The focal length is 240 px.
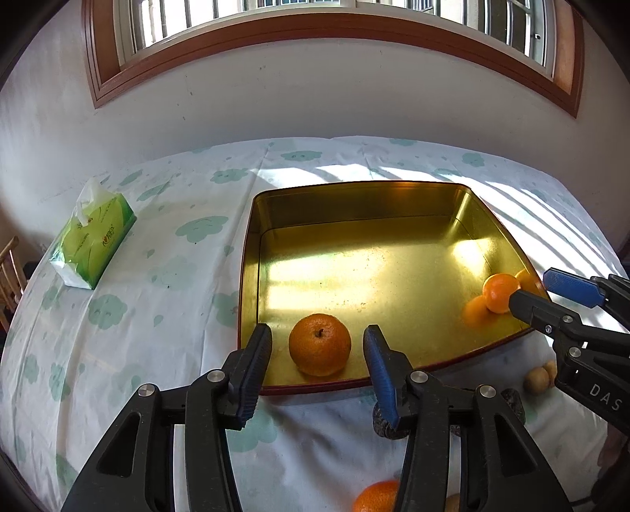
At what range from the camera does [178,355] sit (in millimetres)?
165

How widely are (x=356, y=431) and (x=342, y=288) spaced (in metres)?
0.116

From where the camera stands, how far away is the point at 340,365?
0.143 meters

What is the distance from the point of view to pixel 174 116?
1.554 ft

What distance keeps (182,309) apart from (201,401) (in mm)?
157

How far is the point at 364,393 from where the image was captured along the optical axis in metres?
0.147

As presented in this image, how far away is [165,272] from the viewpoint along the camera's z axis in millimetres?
222

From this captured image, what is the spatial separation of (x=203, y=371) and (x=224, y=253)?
0.122 meters

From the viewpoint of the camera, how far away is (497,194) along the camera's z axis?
30.6 centimetres

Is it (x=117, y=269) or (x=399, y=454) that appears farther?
(x=117, y=269)

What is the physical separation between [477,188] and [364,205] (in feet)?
0.755

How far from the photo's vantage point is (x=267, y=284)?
0.685ft

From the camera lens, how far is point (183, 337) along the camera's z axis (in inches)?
6.89

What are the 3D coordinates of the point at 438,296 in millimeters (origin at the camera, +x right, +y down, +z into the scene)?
(108, 27, 194)

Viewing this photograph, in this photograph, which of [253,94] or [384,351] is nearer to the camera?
[384,351]

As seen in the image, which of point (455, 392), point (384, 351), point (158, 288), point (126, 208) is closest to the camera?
point (455, 392)

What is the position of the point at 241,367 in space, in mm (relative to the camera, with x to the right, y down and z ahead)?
(-28, 38, 82)

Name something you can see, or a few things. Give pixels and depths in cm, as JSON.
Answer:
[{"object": "gold tin", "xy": [248, 252], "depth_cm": 17.7}, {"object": "tablecloth", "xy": [165, 299], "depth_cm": 19.9}]
